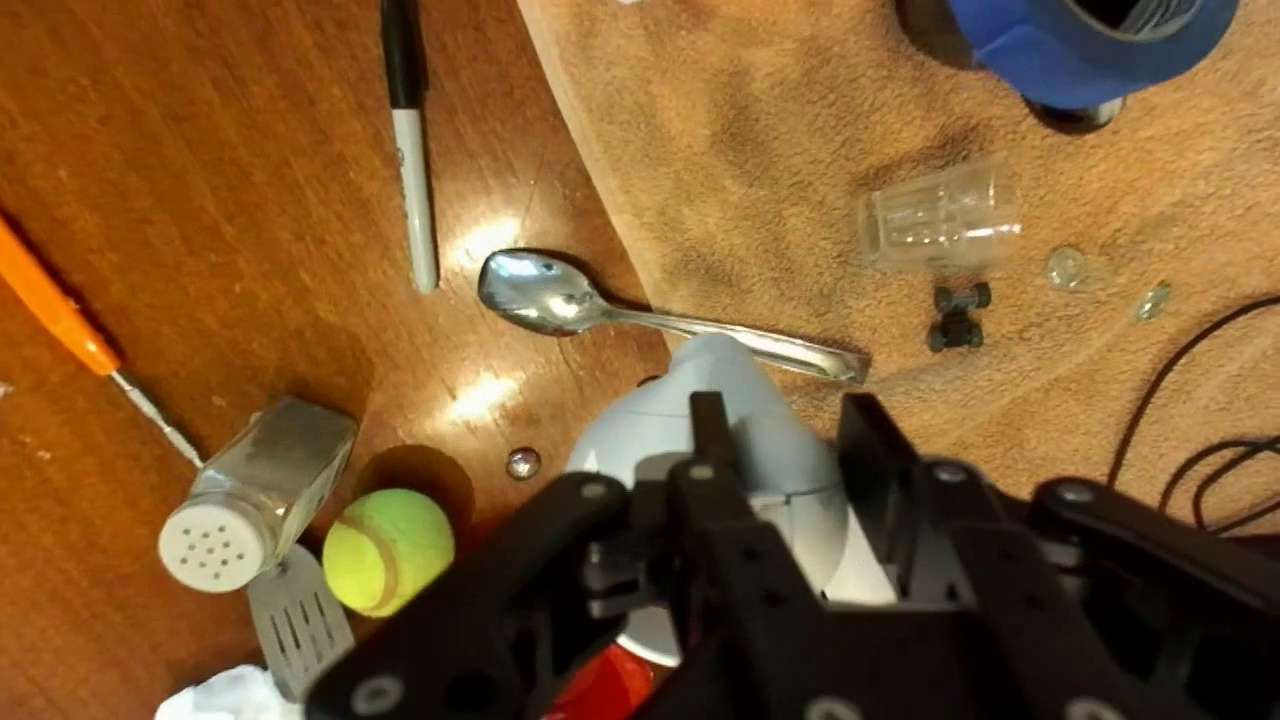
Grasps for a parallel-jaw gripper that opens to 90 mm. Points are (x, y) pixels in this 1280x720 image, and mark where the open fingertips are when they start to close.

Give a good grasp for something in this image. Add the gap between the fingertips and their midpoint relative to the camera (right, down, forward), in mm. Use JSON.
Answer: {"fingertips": [[905, 297], [920, 134]], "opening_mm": 79, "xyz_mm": [130, -71, 358]}

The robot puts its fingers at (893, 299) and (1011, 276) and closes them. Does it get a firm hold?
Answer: Yes

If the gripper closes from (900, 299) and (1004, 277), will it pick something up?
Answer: Yes

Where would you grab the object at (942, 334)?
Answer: [[896, 315], [1010, 296]]

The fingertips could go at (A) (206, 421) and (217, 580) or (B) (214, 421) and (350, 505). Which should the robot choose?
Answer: A

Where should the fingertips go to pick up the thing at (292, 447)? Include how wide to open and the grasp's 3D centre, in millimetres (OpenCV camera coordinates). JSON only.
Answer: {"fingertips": [[177, 454], [315, 556]], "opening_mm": 72, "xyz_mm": [-174, 63, 321]}

